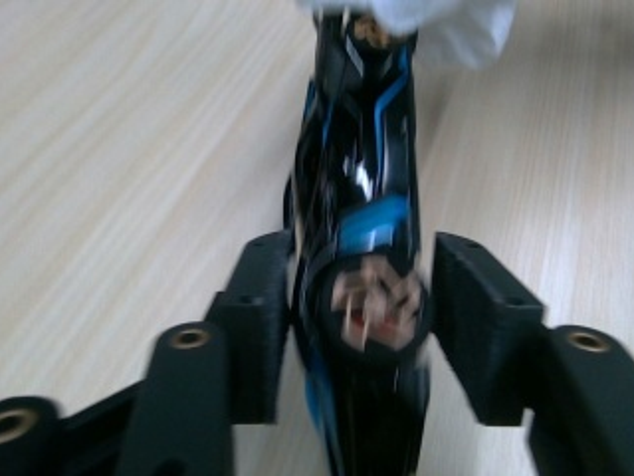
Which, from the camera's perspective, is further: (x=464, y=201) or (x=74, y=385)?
(x=464, y=201)

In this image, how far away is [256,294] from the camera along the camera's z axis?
7.5cm

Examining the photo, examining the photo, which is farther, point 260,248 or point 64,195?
point 64,195

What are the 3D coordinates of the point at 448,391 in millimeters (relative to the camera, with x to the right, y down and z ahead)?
(41, 48, 133)

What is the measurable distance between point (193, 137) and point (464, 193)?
124mm

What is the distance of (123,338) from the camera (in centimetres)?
15.1

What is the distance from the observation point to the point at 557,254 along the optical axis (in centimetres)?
15.5

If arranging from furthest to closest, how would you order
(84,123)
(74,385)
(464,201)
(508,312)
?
(84,123), (464,201), (74,385), (508,312)

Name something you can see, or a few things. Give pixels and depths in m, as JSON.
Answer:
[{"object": "table", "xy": [62, 149], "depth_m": 0.205}, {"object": "white wipe", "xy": [438, 22], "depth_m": 0.105}]

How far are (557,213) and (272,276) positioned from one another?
0.432 feet

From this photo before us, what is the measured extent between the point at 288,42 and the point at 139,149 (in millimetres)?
100

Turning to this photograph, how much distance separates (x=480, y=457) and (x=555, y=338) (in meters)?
0.076

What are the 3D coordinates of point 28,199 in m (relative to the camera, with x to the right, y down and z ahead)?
(-0.127, -0.017, 0.190)

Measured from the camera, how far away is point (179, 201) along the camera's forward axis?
18.2cm

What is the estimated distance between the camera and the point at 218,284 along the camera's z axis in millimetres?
160

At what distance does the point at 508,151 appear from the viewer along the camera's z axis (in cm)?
18.2

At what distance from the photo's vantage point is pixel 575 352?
6.2 centimetres

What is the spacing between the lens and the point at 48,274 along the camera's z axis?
0.551ft
